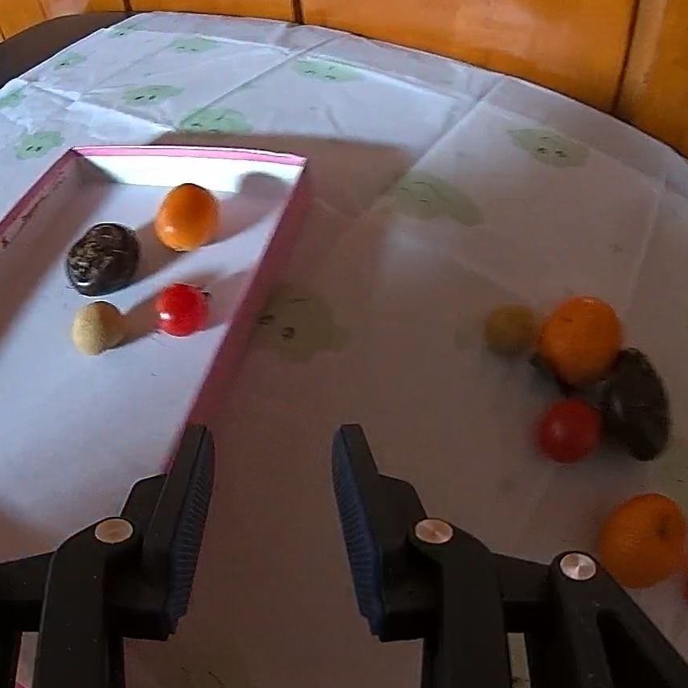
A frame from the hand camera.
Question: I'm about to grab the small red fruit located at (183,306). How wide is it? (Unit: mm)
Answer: Around 25 mm

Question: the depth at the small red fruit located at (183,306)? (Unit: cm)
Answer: Around 22.9 cm

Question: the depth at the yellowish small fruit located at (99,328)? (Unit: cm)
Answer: Around 22.8 cm

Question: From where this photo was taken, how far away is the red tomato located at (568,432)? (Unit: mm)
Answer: Around 171 mm

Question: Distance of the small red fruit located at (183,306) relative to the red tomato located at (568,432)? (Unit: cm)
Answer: Around 18.1 cm

